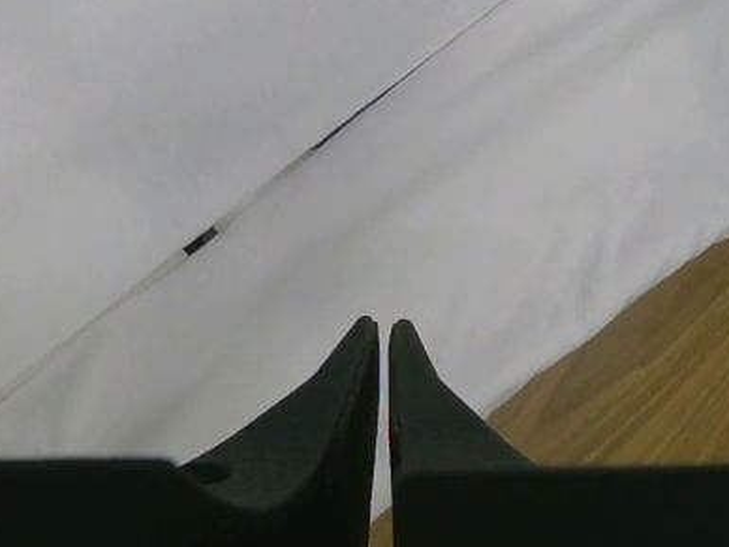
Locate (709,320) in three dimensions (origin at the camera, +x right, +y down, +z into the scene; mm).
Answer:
(131, 18, 271)

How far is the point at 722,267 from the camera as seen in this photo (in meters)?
0.271

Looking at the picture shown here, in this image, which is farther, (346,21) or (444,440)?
(346,21)

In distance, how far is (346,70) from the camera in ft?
0.735

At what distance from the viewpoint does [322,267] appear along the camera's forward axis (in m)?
0.225

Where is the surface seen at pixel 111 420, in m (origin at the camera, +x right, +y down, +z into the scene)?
(-0.070, 0.041, 0.211)

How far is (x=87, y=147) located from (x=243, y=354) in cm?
7.2

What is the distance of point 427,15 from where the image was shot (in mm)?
230

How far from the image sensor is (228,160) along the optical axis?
216 mm

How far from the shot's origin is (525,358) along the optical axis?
0.243 metres

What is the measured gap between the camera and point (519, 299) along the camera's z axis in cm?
24.1

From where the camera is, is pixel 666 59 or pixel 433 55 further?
pixel 666 59

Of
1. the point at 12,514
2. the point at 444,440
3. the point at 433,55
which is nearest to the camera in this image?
the point at 12,514

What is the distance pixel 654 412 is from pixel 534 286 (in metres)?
0.072

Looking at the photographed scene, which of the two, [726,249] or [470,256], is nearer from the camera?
[470,256]

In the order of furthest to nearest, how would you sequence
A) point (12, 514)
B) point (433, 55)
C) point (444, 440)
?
point (433, 55), point (444, 440), point (12, 514)

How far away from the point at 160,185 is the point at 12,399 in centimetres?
6.9

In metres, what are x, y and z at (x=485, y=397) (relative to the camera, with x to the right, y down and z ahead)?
(0.040, 0.040, 0.241)

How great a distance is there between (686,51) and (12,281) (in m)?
0.235

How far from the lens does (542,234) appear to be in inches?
9.54

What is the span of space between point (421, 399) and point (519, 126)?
16.1 centimetres

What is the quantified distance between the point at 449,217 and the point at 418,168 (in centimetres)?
1.9

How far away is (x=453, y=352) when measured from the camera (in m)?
0.236
